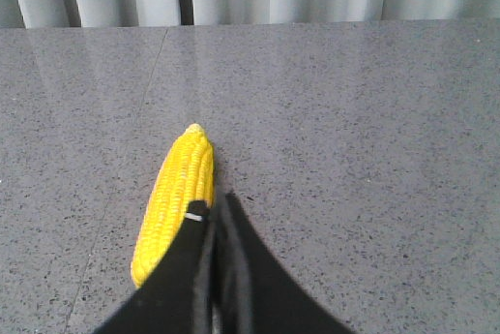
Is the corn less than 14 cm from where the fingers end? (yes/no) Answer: no
